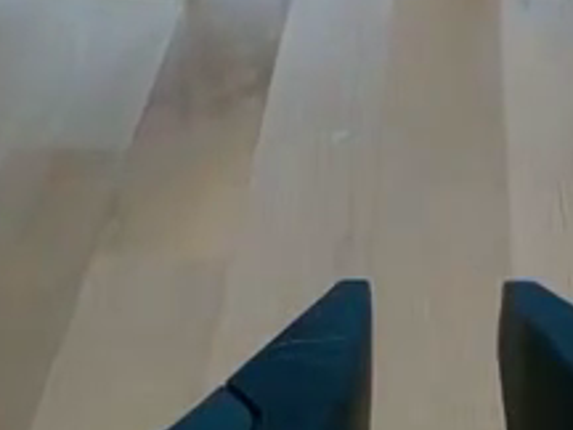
The scene depth at pixel column 144, row 110 is 34 cm.
In camera coordinates, pixel column 306, row 298 has a depth of 28 cm.
From the camera, pixel column 311, row 94 is more distant than pixel column 324, row 354 by 26 cm.
The distance of pixel column 1, row 319 from pixel column 324, row 354 is about 22 cm.
From where the picture was taken, pixel column 354, row 224 is about 29 cm away.
Pixel column 1, row 319 lies at roughly 28 cm from the camera.
The camera sees pixel column 279, row 200 at a depth of 30 cm.
